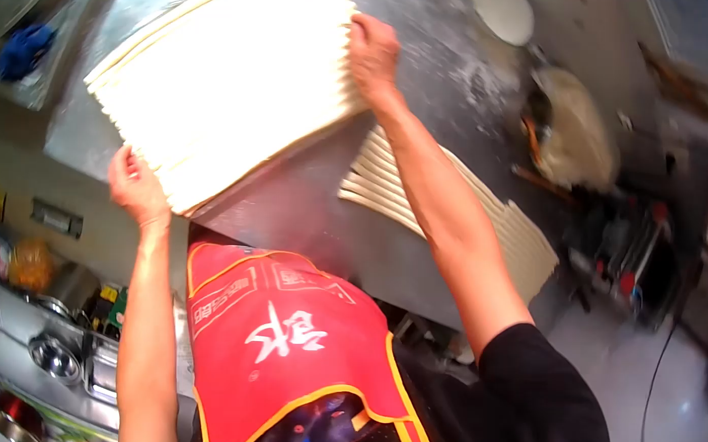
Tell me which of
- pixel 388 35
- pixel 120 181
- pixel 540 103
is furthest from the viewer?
pixel 540 103

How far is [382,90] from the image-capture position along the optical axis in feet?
1.349

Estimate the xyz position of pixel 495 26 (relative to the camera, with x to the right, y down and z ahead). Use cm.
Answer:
(30.6, -40.7, 50.6)

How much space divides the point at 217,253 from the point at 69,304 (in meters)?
0.998

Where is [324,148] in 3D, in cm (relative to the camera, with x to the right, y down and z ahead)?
(-5.0, -12.7, 53.6)

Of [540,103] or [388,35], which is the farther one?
[540,103]

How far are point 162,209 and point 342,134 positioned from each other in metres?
0.320

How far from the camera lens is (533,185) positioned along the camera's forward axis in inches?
29.63

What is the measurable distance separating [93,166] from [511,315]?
677 millimetres

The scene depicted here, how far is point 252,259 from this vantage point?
48.7 cm

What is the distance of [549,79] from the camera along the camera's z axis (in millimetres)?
567

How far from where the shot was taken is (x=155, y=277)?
0.354m

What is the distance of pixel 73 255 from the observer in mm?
1046

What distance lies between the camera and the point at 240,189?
50.0 centimetres

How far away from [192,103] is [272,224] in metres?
0.277

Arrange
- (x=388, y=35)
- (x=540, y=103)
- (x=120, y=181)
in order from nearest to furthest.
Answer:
(x=120, y=181) → (x=388, y=35) → (x=540, y=103)

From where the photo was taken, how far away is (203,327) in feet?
1.245

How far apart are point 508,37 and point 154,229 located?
0.744 m

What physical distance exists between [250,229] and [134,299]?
0.900 feet

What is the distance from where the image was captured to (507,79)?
0.615 m

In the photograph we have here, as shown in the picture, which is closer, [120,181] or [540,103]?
[120,181]

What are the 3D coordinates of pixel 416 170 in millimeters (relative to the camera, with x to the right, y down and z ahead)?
(81, -66, 393)
